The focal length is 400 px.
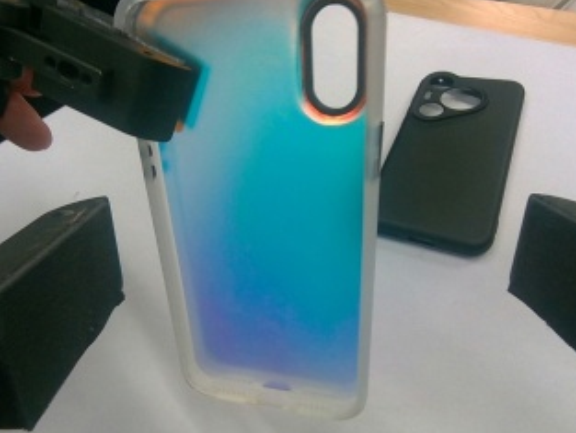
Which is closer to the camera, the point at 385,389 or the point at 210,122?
the point at 210,122

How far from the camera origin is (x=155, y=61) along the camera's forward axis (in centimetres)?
10.3

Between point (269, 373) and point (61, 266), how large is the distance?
111 mm

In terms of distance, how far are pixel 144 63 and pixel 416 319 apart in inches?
6.97

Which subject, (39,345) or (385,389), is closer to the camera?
(39,345)

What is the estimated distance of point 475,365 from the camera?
0.625 ft

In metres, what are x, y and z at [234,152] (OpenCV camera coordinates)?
(-0.017, -0.020, 0.124)

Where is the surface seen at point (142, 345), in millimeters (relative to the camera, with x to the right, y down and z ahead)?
(-85, 75, 232)

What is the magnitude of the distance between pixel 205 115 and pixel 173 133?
0.041 feet

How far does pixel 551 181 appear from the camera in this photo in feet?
0.821

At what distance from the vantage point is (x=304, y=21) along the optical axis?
0.105m

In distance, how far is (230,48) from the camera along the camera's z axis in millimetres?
111

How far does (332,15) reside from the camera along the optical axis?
455 mm

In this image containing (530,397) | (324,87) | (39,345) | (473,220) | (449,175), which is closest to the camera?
(39,345)

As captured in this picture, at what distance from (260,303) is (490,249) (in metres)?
0.149

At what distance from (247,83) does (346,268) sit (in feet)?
0.217

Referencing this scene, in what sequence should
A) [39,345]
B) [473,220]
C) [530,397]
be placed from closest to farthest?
1. [39,345]
2. [530,397]
3. [473,220]

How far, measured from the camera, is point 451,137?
27.9cm

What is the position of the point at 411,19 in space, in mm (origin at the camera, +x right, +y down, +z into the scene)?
(129, -205, 415)

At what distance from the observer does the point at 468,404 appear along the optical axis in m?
0.181

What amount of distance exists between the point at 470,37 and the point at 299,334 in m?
0.349

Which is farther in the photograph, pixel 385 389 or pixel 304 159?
pixel 385 389

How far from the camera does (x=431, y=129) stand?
28.8cm
